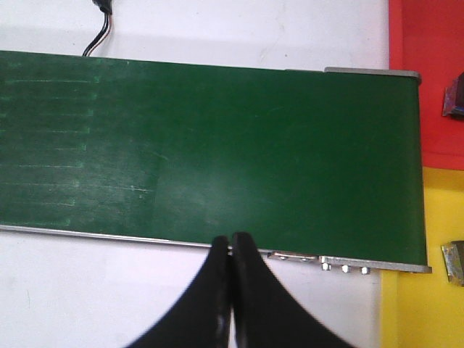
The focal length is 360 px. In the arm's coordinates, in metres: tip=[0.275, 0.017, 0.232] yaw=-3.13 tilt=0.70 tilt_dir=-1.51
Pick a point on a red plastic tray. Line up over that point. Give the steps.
Red plastic tray: pixel (425, 27)
Spot straight below the gripper: (246, 279)
Gap right in the image: about 0.199 m
Gap up in the image: about 0.255 m
Image right, in the arm's axes = (cos(yaw), sin(yaw)) = (cos(-3.13), sin(-3.13)) = (-1.000, -0.012)
Image up, in the arm's axes = (-sin(yaw), cos(yaw)) = (0.012, -1.000)
Move = gap right * image right + gap up * image up = 0.199 * (-1.000, -0.012) + 0.255 * (0.012, -1.000) = (-0.196, -0.257) m
New position = tip + move = (0.275, 0.017) + (-0.196, -0.257) = (0.079, -0.240) m
Length of the move = sqrt((-0.196)^2 + (-0.257)^2) = 0.323 m
Lined up before the move (within 0.02 m)? 0.323 >= 0.02, so no
